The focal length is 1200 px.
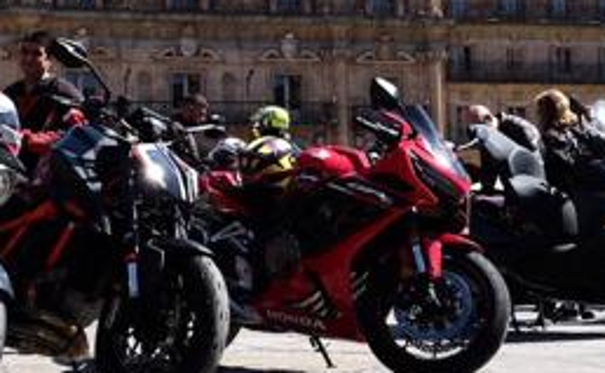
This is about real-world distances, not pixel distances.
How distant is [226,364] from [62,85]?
5.28 ft

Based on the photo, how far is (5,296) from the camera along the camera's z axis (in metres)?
3.09

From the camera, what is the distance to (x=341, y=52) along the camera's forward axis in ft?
145

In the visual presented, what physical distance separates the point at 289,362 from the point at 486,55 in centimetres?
4582

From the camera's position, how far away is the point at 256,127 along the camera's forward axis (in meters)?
7.02

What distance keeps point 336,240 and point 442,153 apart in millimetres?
620

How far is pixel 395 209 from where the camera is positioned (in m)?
5.38

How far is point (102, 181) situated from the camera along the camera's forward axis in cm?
449

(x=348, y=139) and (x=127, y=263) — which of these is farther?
(x=348, y=139)

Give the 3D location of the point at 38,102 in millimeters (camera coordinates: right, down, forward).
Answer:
(-1315, -420, 5917)

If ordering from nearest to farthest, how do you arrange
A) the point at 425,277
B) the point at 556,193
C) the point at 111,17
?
the point at 425,277, the point at 556,193, the point at 111,17

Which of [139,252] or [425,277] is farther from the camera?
[425,277]

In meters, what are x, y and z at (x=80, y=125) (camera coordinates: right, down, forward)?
(-0.85, -0.23, 4.59)

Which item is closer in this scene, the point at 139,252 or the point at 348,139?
the point at 139,252

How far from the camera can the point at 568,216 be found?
745cm

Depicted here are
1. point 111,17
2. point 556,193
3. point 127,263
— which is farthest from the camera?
point 111,17

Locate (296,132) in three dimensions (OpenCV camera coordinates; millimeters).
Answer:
(-217, -1925, 42717)

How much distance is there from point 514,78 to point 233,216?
45673mm

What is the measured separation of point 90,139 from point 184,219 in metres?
0.47

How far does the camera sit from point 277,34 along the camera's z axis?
43.8 meters

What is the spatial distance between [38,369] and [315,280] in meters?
1.51

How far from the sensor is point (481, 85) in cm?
4993

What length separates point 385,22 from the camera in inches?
1752
